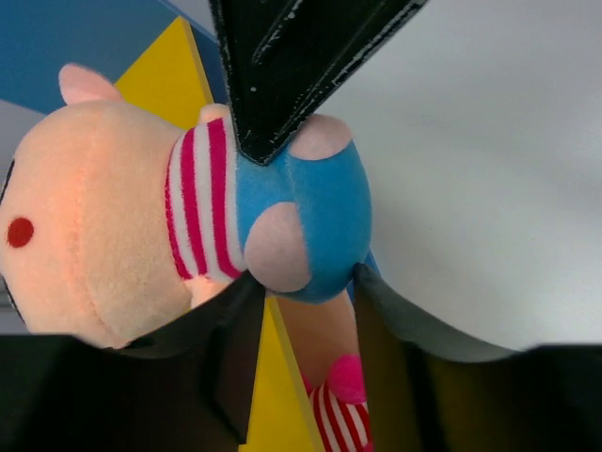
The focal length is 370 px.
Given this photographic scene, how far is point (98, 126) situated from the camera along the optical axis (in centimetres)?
13.9

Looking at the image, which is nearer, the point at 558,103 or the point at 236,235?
the point at 236,235

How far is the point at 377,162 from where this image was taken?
538mm

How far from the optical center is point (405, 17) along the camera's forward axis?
0.100 metres

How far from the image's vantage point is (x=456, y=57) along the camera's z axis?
19.50 inches

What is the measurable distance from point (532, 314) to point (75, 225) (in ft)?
1.504

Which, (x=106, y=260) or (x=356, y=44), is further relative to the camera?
(x=106, y=260)

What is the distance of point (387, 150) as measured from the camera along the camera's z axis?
533 mm

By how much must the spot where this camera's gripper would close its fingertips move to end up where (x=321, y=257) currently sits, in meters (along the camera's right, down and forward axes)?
(0.005, -0.008, -0.019)

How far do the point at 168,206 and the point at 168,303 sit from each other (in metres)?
0.039

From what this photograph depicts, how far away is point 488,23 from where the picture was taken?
0.478 meters

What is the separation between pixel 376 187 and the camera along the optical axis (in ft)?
1.755

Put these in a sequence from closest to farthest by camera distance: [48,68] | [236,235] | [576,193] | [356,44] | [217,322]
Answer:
[217,322]
[356,44]
[236,235]
[48,68]
[576,193]

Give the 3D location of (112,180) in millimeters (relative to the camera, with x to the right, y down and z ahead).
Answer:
(-71, -17, 135)

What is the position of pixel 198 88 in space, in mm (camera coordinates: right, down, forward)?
(-101, -130, 346)

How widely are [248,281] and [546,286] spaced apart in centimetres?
41.6

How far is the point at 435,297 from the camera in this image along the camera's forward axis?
475 millimetres

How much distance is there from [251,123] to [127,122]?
0.057 meters

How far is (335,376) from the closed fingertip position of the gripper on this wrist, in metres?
0.189

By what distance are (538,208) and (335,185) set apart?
0.396 metres

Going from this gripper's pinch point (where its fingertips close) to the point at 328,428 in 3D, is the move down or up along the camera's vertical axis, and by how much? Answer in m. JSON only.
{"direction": "down", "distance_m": 0.151}

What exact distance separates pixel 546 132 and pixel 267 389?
421mm

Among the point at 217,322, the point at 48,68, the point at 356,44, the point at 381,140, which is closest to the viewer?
the point at 217,322

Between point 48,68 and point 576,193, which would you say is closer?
point 48,68

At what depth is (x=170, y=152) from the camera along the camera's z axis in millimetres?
146

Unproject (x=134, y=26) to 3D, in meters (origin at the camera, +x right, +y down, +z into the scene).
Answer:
(-0.173, -0.201, 0.365)

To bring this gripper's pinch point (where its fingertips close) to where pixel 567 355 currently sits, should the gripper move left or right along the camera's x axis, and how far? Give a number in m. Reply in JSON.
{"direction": "right", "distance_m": 0.023}
